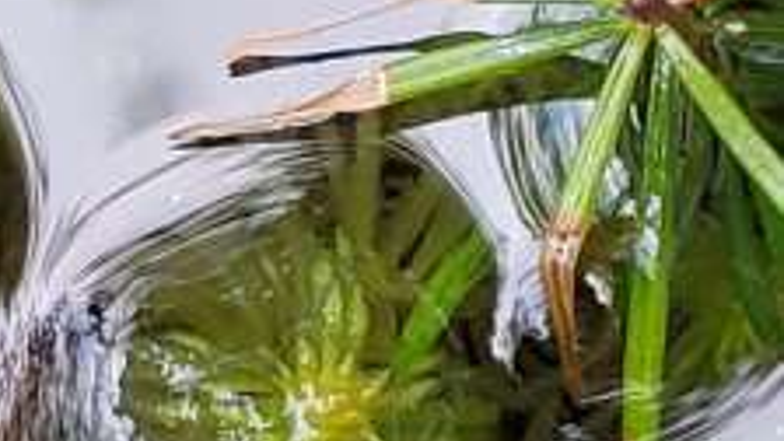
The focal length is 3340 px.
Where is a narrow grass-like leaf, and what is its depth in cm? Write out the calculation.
Pixel: (418, 78)
Endpoints: (176, 141), (624, 22)
Size in pixels = √((624 - 176)² + (141 - 22)²) = 464 px
Real size ≈ 2.4 cm
Distance from the camera = focal length · real size / size in pixels = 3340 · 2.4 / 464 = 17.3 cm
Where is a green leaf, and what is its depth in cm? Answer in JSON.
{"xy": [652, 267], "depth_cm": 17.8}
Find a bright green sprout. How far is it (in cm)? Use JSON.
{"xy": [320, 404], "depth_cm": 17.7}
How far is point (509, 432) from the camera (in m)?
0.183
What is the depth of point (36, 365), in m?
0.181
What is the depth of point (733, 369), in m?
0.181
